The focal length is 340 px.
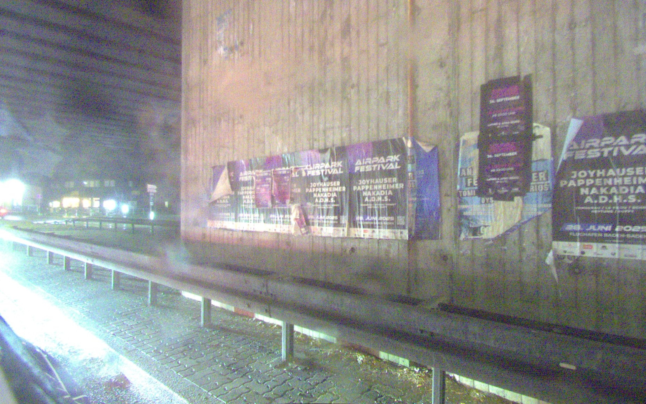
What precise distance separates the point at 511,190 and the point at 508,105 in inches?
22.2

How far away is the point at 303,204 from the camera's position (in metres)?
3.44

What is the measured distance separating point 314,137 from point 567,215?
7.17ft

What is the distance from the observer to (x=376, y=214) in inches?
115

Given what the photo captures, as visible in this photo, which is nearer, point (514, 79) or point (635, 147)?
point (635, 147)

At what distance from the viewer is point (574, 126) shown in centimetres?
208

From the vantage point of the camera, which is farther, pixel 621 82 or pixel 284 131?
pixel 284 131

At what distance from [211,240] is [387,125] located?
2844 millimetres

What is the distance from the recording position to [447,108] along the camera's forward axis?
2610 mm

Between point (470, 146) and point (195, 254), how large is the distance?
8.98m

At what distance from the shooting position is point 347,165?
10.2 ft

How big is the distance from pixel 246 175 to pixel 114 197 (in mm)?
62154

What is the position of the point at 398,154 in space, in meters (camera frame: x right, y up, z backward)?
(0.68, 0.38, -2.84)

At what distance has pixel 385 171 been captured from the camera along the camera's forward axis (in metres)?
2.87

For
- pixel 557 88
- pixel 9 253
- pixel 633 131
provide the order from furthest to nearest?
pixel 9 253 > pixel 557 88 > pixel 633 131

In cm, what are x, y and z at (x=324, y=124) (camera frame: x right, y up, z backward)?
(6, 73, -332)

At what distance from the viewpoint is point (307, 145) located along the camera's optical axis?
3433 millimetres

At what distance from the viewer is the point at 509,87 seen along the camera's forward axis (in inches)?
89.8

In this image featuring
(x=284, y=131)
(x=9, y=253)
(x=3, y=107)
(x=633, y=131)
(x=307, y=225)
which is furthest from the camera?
(x=3, y=107)

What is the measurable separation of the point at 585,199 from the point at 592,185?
92 millimetres

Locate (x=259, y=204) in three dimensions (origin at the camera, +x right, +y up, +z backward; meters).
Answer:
(-0.68, -0.04, -3.89)

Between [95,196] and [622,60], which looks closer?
[622,60]

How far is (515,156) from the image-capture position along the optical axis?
2.26 metres
